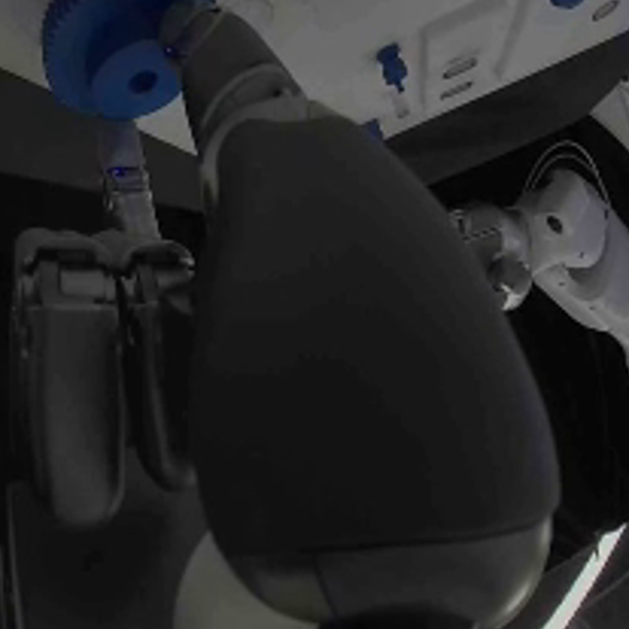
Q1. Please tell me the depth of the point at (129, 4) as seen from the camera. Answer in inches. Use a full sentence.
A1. Measured from the camera, the point at (129, 4) is 3.8in away.

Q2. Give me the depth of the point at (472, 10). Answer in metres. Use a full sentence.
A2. From the viewpoint of this photo, the point at (472, 10) is 0.193m away.

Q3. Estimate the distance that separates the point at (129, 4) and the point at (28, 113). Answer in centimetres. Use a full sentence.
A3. Taking depth into account, the point at (129, 4) and the point at (28, 113) are 10.4cm apart.

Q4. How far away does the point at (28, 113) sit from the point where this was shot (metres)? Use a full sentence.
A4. The distance between the lens and the point at (28, 113) is 0.156m.

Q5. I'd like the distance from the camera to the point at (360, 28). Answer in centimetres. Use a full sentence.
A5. In this image, the depth of the point at (360, 28) is roughly 18.2cm.

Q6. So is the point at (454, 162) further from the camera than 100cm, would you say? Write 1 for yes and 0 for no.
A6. 0

